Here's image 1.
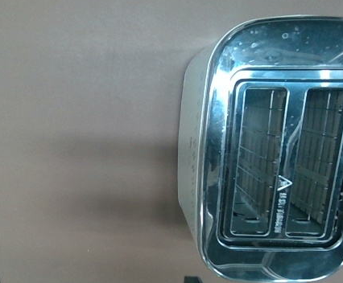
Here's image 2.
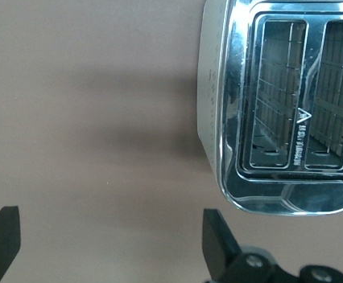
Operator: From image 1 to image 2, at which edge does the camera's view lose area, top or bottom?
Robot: top
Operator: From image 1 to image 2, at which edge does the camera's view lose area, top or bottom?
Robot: top
